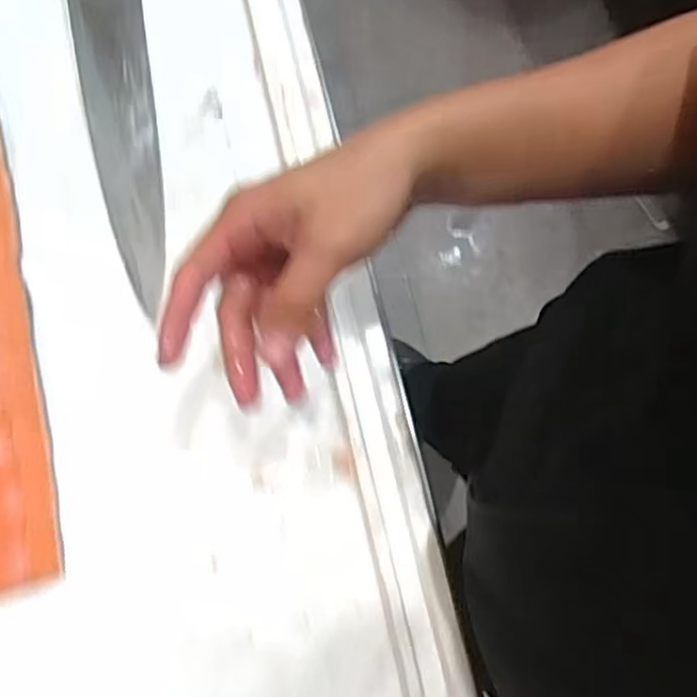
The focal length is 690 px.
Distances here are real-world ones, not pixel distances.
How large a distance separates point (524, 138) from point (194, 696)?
354mm

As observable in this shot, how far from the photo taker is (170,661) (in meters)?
0.40

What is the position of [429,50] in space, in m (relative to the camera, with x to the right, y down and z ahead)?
(0.187, -0.709, 1.677)

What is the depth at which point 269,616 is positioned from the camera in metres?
0.41

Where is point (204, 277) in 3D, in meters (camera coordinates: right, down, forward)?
(-0.069, -0.033, 0.323)

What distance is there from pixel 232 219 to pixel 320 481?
189mm

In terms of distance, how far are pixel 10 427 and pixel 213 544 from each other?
14.3 centimetres

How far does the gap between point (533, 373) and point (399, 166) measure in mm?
140

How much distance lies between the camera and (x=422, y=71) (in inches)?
66.62

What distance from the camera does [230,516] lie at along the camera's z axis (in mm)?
429

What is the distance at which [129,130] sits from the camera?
509 mm

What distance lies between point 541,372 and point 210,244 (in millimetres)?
189

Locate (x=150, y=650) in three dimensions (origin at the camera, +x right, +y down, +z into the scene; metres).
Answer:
(-0.119, 0.180, 0.401)

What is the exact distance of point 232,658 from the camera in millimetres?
403

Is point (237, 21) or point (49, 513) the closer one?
point (49, 513)

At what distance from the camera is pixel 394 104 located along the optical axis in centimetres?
170.3

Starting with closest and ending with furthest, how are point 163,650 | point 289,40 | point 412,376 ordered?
point 163,650, point 289,40, point 412,376

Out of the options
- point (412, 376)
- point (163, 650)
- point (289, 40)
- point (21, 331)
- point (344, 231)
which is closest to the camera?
point (344, 231)

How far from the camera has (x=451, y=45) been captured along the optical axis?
168.8 cm

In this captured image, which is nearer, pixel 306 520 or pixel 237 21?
pixel 306 520

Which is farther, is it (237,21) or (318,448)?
(237,21)

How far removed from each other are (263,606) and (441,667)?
111 mm

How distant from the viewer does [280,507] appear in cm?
43.2
